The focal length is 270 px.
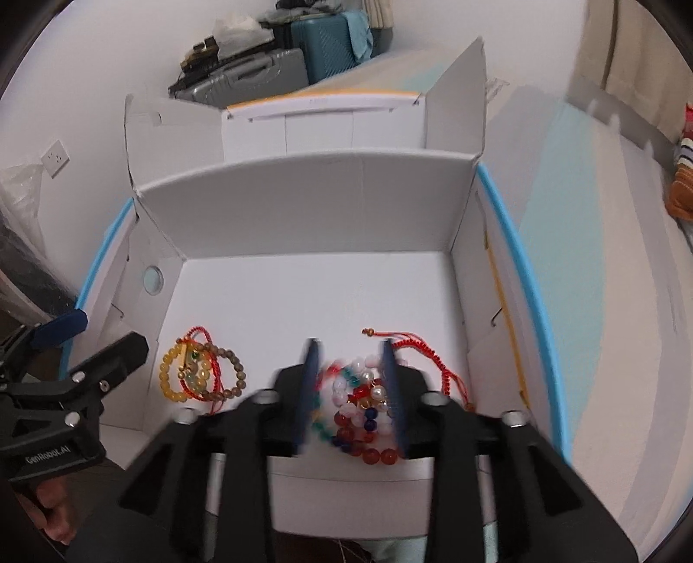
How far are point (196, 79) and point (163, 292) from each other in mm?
730

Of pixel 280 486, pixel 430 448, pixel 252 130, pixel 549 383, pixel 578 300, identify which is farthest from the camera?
pixel 252 130

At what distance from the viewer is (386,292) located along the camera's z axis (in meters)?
0.26

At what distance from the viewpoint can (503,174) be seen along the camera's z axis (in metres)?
0.37

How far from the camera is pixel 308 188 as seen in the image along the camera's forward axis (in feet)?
0.71

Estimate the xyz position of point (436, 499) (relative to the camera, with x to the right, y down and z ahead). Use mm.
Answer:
(18, 47, 42)

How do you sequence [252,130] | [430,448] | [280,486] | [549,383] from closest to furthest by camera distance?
1. [430,448]
2. [549,383]
3. [280,486]
4. [252,130]

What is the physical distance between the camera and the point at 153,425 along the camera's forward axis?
19.0 cm

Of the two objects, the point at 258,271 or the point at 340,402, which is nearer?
the point at 340,402

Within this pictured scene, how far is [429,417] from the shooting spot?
72 mm

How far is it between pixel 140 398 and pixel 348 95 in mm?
499

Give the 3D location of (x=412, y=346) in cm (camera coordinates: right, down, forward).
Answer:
(5.1, 5.6, 22.5)

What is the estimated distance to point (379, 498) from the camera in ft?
0.53

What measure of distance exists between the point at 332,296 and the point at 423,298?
0.09 m

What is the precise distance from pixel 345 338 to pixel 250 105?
40.6cm

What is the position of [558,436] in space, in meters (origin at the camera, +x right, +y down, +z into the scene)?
(0.095, 0.072, 0.080)

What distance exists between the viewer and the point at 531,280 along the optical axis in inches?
4.87

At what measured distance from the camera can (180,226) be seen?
0.25 metres

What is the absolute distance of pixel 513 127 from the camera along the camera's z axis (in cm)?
49.6

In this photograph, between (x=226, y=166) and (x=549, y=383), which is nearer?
(x=549, y=383)

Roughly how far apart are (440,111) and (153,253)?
15.35 inches

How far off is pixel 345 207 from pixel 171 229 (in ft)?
0.66
